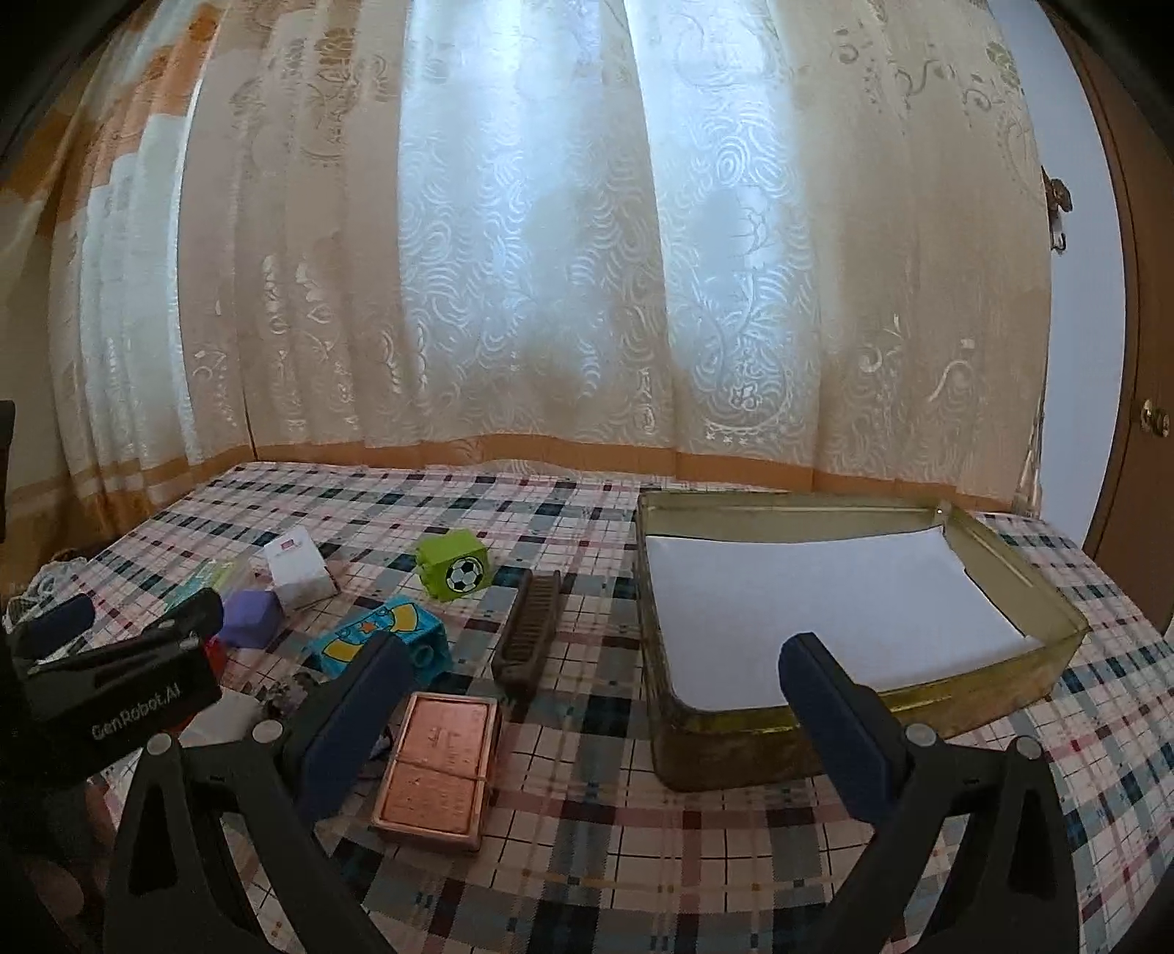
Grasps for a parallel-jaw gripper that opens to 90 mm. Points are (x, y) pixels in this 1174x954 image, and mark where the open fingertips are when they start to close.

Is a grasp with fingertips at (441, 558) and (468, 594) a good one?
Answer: Yes

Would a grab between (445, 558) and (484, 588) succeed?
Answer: Yes

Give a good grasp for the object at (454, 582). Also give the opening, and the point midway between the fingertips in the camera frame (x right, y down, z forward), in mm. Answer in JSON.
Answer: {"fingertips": [[412, 591], [495, 563]], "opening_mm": 62, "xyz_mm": [-93, 48, 292]}

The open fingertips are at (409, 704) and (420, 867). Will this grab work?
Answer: Yes

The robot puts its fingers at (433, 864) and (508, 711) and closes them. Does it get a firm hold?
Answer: Yes

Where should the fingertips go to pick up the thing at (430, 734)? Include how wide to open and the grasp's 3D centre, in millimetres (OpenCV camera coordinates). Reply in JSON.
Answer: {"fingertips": [[376, 763], [519, 783]], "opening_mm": 65, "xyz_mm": [-62, 113, 158]}

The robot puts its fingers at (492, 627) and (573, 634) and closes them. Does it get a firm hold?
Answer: Yes

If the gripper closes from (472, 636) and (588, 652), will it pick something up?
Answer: Yes

